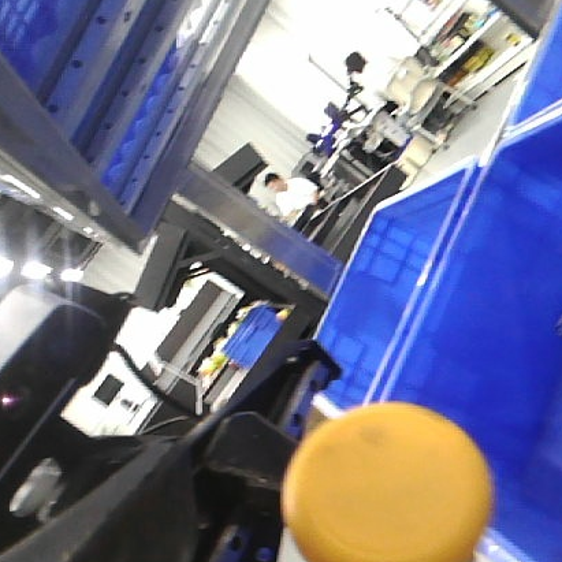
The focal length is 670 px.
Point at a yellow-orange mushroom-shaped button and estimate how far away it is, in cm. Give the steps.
Location: (389, 492)
Edge pixels: (299, 548), (482, 456)
Apparent span = √((482 − 299)² + (548 − 456)²) = 205 px
True span ≈ 3.7 cm
Distance from the camera = focal length × true span ÷ apparent span = 670 × 3.7 ÷ 205 = 12.1 cm
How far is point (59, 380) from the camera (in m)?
0.201
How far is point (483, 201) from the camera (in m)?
0.645
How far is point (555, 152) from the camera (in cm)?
60.0
